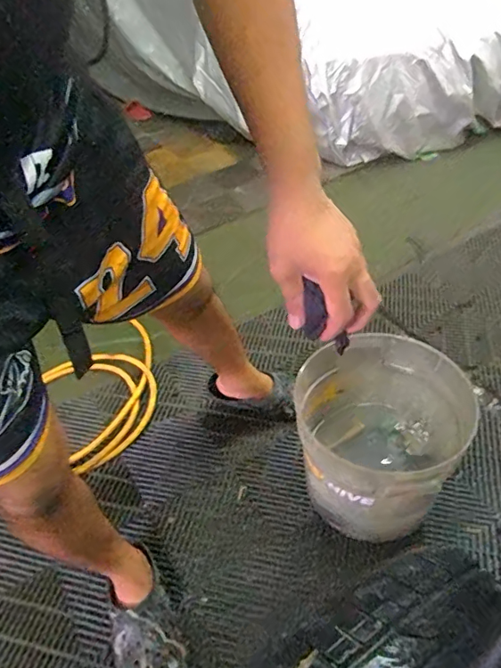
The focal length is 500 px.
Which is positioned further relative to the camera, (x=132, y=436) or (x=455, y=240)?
(x=455, y=240)

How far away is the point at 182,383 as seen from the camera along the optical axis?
1.33m

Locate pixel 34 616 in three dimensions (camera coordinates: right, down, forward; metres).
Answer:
(-0.399, 0.523, 0.932)

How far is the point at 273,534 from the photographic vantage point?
1032 millimetres

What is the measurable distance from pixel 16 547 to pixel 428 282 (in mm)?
1296

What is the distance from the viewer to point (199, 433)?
1206mm

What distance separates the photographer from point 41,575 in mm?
981

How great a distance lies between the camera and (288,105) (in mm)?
409

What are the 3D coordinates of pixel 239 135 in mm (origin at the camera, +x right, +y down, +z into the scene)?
(-48, -863, 2196)

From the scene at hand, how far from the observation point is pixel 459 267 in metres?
1.59

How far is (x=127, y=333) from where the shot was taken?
4.694 feet

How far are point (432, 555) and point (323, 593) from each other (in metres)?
0.22

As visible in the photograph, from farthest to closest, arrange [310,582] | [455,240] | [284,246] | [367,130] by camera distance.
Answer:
[367,130], [455,240], [310,582], [284,246]

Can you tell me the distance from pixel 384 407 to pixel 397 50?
139.0 centimetres

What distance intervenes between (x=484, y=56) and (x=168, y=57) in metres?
1.26

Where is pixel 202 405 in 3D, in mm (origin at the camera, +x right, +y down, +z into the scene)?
(-119, 179, 1259)

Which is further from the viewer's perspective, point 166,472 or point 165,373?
point 165,373

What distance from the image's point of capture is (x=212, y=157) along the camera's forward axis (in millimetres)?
2217

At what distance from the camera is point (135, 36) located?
213.0cm

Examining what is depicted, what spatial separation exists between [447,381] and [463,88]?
146.4cm

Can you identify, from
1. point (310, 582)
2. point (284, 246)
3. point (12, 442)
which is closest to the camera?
point (284, 246)

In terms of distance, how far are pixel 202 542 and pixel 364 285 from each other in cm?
75.5

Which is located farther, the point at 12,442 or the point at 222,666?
the point at 222,666
